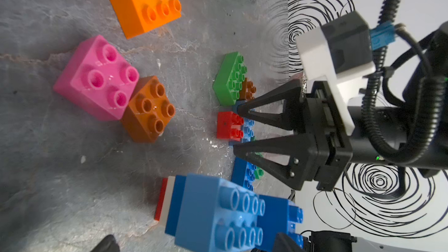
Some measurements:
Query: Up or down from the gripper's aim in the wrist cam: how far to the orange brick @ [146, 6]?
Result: Up: 9.0 cm
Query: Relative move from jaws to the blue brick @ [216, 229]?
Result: Right: 1.0 cm, then up: 0.6 cm, then forward: 0.1 cm
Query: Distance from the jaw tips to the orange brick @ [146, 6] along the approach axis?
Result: 9.3 cm
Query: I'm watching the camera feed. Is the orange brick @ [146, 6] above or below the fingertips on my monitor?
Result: Above
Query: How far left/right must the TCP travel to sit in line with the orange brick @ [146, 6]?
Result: Left: 3.2 cm
